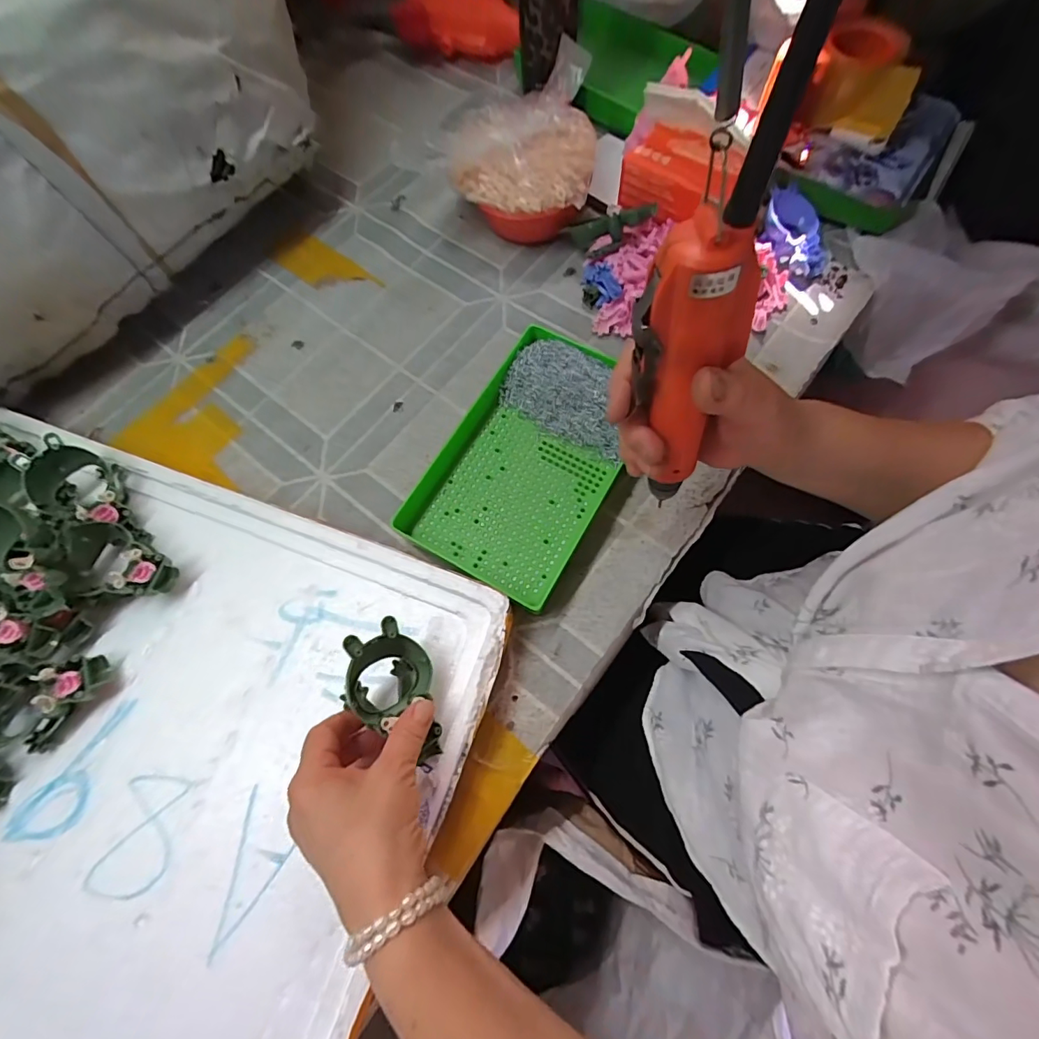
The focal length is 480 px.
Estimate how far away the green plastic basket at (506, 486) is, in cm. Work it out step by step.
Edges: (593, 349), (465, 574)
True size parallel to the image plane: about 23.8 cm
Apparent size = sqrt((593 - 465)^2 + (574 - 349)^2) = 259 px
Distance from the camera = focal length * true size / apparent size = 480 * 23.8 / 259 = 44.1 cm
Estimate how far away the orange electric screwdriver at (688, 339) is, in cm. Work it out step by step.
Edges: (753, 233), (649, 481)
True size parallel to the image plane: about 14.2 cm
Apparent size = sqrt((753 - 649)^2 + (481 - 233)^2) = 269 px
Distance from the camera = focal length * true size / apparent size = 480 * 14.2 / 269 = 25.3 cm
